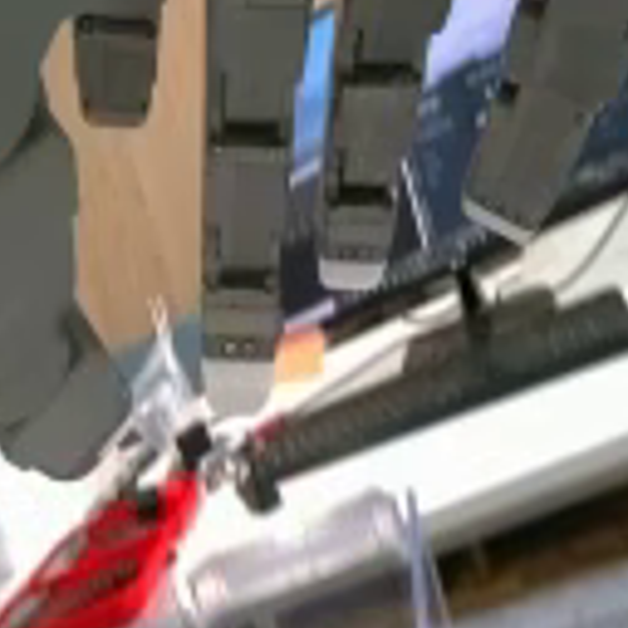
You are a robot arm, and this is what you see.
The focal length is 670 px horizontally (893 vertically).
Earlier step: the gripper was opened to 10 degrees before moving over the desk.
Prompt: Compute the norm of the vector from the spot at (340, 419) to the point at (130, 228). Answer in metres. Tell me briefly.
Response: About 2.05 metres.

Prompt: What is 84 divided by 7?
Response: 84 divided by 7 is 12.

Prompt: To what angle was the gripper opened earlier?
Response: 10 degrees

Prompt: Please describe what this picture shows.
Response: A dark, jointed robotic gripper reaches over a cluttered white desk with a monitor, a black keyboard and a bright red object.

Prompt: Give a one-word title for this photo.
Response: Workspace

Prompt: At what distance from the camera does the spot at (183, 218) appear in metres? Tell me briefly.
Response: The spot at (183, 218) sits about 2.65 metres away.

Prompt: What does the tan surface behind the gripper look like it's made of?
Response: It looks like it is made of wood.

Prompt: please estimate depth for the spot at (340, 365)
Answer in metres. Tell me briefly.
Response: Estimated at 1.09 metres.

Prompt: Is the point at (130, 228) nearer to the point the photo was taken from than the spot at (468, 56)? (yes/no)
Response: no

